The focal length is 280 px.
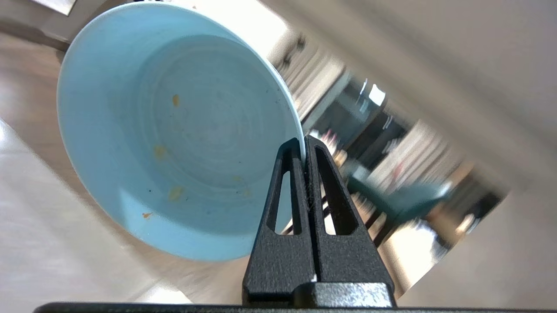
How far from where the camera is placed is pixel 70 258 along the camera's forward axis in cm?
76.6

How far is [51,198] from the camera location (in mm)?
881

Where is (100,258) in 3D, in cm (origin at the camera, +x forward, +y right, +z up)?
(83.2, -53.7, -30.4)

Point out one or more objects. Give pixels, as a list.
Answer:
- bowl (174, 130)

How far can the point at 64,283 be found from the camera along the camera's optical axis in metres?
0.703

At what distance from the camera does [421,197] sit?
1.380 m

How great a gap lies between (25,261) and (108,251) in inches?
8.41

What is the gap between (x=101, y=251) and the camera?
0.855 metres

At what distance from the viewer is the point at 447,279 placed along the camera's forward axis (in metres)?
0.564

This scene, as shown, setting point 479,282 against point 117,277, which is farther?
point 117,277

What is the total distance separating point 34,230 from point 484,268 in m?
1.083

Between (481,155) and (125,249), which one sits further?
(125,249)

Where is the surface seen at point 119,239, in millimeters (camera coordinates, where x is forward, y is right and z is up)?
(945, -543, -281)

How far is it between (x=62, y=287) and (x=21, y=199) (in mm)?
315

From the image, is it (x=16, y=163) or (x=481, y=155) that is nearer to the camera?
(x=481, y=155)

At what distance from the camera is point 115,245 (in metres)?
0.912

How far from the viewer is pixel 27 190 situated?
2.786 feet

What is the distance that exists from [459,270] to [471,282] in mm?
36
